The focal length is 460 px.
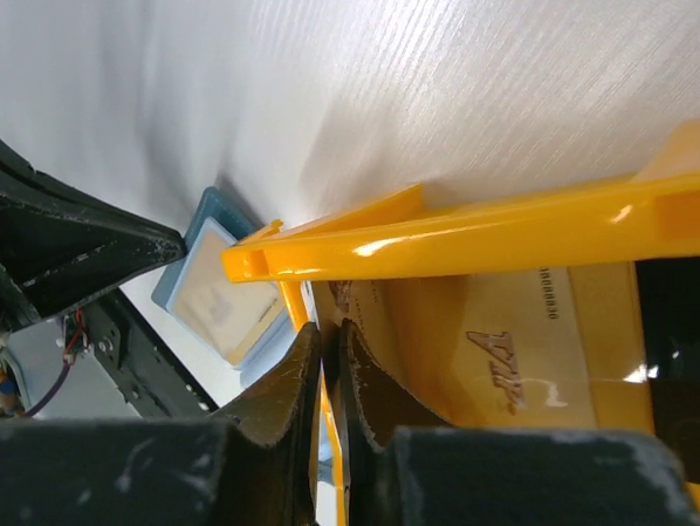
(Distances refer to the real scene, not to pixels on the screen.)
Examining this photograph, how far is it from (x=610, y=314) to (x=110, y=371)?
1.468ft

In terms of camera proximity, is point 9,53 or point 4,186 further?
point 9,53

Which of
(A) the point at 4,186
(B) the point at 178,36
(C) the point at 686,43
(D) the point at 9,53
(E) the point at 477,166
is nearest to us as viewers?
(C) the point at 686,43

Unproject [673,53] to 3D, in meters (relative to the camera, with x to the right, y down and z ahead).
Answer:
(0.079, -0.051, 0.113)

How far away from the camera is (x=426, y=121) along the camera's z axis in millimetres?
158

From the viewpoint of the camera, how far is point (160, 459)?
31 millimetres

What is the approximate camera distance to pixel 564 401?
152 mm

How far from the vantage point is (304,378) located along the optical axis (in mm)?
97

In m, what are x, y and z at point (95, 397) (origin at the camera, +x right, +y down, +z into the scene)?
(-0.290, 0.153, 0.512)

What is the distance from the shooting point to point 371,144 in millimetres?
176

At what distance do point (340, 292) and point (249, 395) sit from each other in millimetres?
55

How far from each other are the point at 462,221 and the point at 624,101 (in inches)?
3.13

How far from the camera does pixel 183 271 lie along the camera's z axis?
0.254 m

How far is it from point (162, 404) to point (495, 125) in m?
0.373

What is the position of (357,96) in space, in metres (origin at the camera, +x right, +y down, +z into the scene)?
(0.003, -0.062, 0.171)

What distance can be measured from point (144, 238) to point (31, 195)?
5.3cm

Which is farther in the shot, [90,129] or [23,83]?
[23,83]

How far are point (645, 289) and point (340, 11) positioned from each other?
5.28 inches

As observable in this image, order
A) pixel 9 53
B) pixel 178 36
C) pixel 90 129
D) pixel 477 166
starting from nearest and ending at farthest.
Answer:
pixel 477 166, pixel 178 36, pixel 90 129, pixel 9 53

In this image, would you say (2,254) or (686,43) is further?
(2,254)

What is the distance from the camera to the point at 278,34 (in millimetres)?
183

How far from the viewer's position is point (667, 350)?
0.130m

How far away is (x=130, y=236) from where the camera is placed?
0.234m
